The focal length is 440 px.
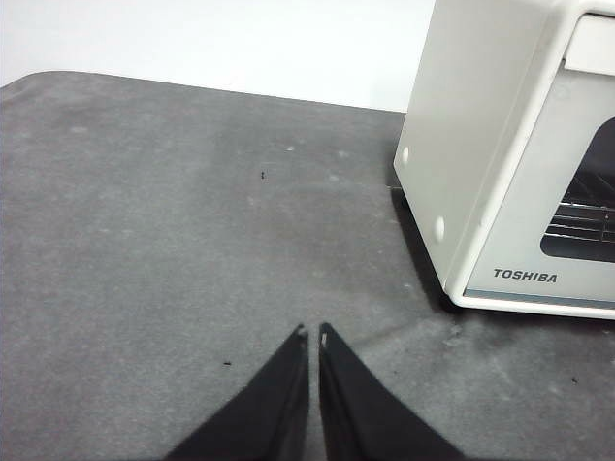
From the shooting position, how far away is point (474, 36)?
0.281 meters

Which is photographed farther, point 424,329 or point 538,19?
point 424,329

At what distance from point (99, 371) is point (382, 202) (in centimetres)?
30.0

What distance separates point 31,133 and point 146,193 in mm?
184

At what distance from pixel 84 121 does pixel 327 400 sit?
21.05 inches

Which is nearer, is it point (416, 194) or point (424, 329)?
point (424, 329)

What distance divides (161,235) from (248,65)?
1.338ft

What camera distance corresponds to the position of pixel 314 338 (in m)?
0.108

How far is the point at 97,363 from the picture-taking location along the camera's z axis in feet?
0.817

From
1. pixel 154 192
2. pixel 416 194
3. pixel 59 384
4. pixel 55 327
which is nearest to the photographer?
pixel 59 384

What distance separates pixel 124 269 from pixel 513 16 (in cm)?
29.0

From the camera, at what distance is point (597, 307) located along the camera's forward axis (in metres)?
0.291

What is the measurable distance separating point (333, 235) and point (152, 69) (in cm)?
46.0

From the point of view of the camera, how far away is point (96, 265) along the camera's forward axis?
318 millimetres

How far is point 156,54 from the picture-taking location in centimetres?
66.5

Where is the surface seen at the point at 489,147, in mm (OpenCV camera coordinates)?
(102, -47, 247)

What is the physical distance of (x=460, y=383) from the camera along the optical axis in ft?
0.874

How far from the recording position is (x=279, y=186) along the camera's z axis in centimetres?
45.1

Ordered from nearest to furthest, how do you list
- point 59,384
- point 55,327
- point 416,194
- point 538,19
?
point 538,19 < point 59,384 < point 55,327 < point 416,194

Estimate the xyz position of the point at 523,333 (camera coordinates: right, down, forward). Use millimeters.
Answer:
(153, 73, 311)

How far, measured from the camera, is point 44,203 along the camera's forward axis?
1.228 feet

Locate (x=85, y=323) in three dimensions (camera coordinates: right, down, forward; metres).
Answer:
(-0.135, 0.057, 0.272)

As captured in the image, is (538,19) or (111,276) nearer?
(538,19)
